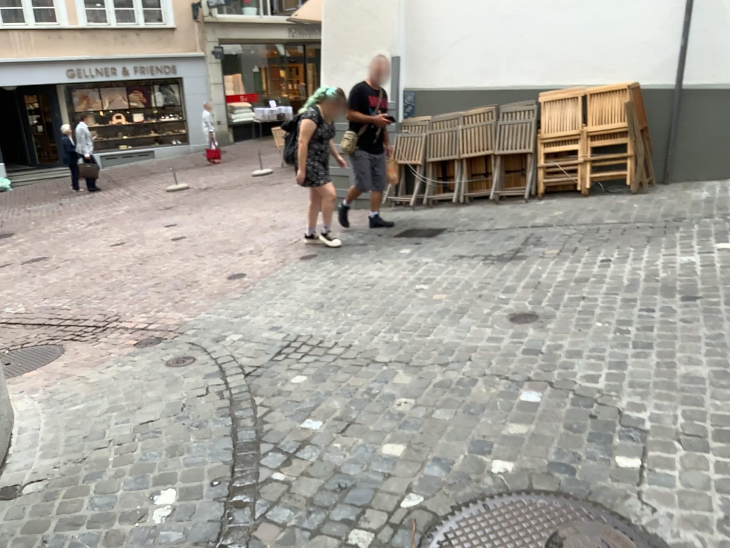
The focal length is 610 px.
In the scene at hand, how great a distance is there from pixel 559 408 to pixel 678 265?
1.99 metres

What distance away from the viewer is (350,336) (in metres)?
3.78

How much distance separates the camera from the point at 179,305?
4.95 m

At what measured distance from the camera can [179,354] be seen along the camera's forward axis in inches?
151

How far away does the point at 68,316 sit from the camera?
16.2ft

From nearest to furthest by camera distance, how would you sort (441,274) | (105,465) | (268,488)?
(268,488) < (105,465) < (441,274)

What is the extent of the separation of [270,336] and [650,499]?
249 centimetres

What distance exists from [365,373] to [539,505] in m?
1.33

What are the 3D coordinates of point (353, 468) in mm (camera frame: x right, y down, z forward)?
(-20, 758, 2398)

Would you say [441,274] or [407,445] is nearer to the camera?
[407,445]

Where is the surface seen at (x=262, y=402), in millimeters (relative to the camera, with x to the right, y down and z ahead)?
(-474, 629, 3012)

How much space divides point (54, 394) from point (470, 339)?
7.59ft

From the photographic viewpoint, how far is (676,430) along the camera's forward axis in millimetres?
2367

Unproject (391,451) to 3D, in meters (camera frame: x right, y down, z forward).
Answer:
(0.13, 0.71, 2.48)

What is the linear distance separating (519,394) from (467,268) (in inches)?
82.4

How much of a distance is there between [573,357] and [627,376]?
0.32 meters

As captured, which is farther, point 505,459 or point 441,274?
point 441,274

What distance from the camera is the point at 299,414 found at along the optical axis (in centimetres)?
287

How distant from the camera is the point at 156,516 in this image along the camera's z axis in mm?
2156

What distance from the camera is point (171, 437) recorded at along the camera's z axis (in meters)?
2.71

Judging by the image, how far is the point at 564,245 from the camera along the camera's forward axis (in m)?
4.97

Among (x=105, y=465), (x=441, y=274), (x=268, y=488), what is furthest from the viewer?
(x=441, y=274)
